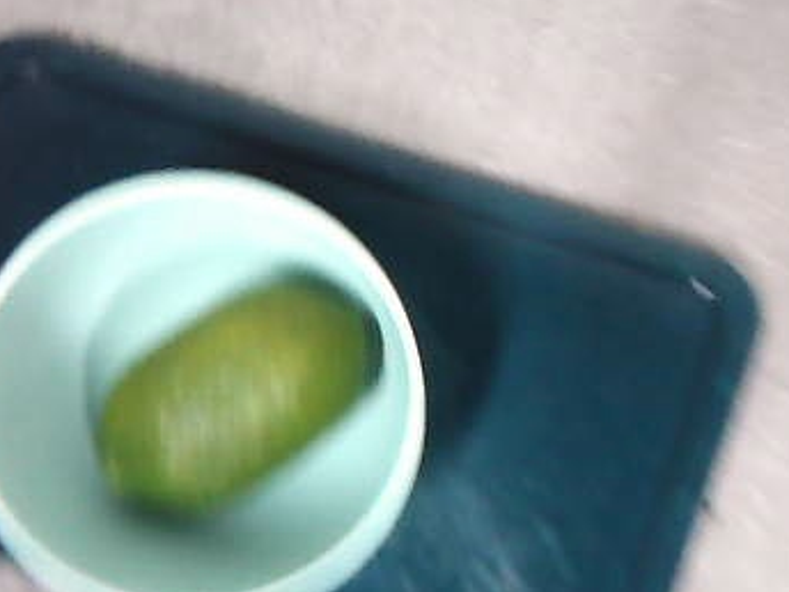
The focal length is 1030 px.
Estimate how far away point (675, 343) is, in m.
0.336
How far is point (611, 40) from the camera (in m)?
0.339
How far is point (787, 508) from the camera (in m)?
0.341
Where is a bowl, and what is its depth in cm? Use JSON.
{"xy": [21, 528], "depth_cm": 27.4}
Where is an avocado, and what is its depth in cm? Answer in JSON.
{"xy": [232, 395], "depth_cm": 28.2}
